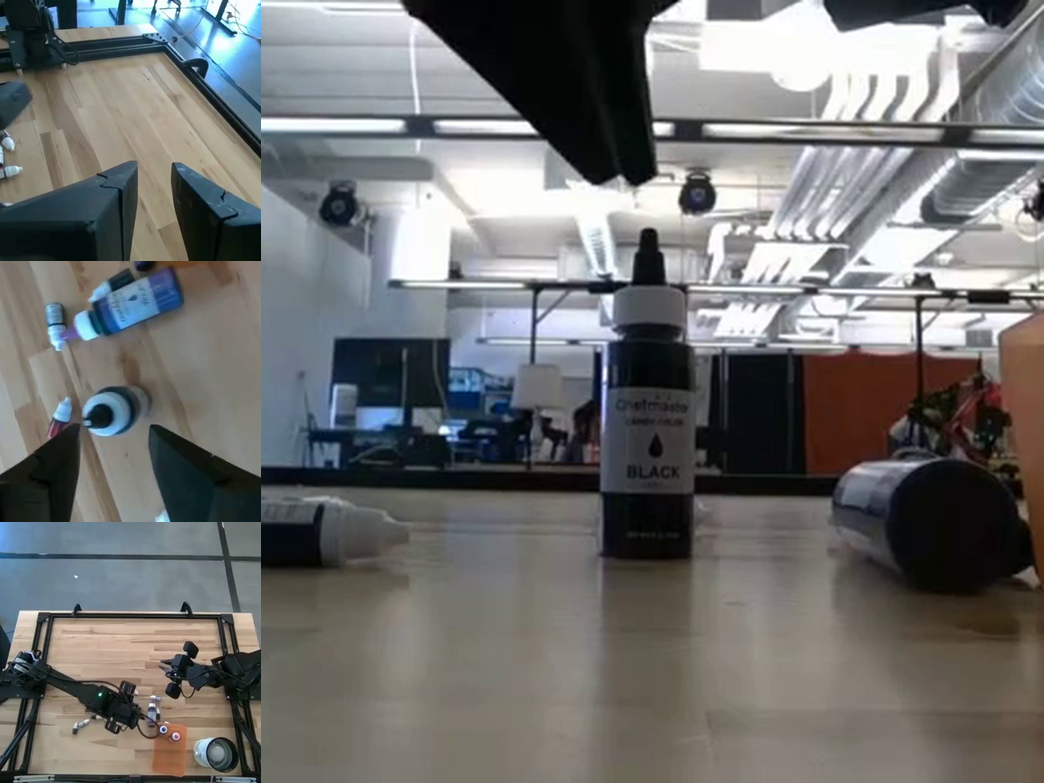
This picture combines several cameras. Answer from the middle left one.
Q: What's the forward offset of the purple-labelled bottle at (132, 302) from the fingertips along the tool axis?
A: 11.7 centimeters.
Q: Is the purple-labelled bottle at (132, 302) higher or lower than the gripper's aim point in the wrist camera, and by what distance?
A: 6.1 centimeters up.
